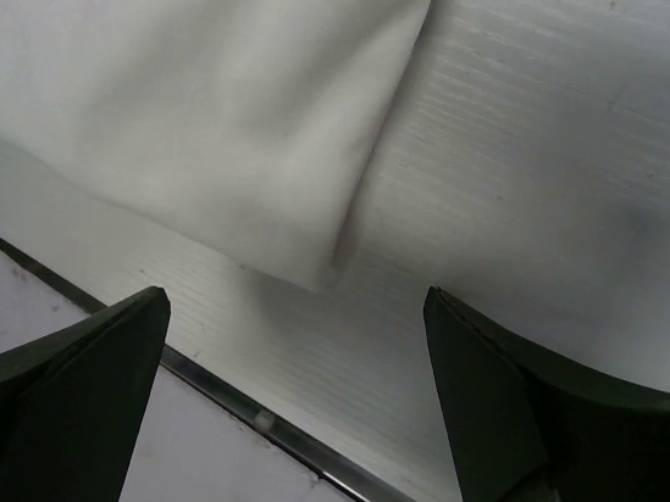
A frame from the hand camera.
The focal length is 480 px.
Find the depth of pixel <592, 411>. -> Close to 6.2 cm.
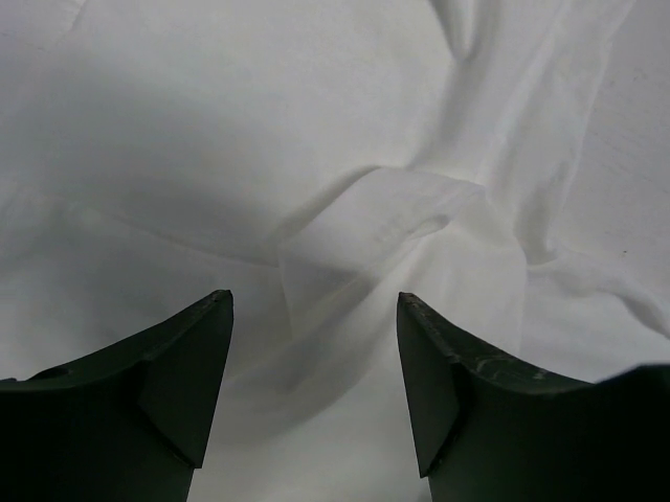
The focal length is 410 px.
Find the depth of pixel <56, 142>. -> Close to 13.6 cm.
